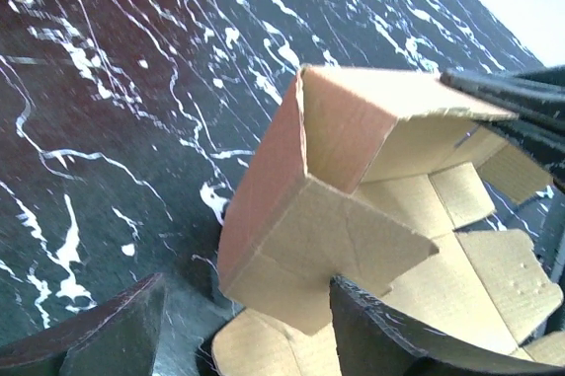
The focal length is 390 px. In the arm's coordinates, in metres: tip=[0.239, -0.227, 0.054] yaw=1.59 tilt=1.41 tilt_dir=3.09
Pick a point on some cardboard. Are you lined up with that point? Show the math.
Cardboard: pixel (335, 198)
Spot straight below the gripper: (211, 319)
Error right in the image ≈ 0.008 m
Error up in the image ≈ 0.009 m
Image right, in the arm's axes = (cos(yaw), sin(yaw)) = (cos(1.59), sin(1.59)) = (-0.019, 1.000)
Image up, in the arm's axes = (-sin(yaw), cos(yaw)) = (-1.000, -0.019)
Move = error right * image right + error up * image up = 0.008 * (-0.019, 1.000) + 0.009 * (-1.000, -0.019) = (-0.009, 0.008) m
Target = tip + move = (0.239, -0.227) + (-0.009, 0.008) = (0.230, -0.219) m
Length of the move = sqrt((-0.009)^2 + 0.008^2) = 0.012 m
Lined up (within 0.02 m)? 0.012 < 0.02, so yes
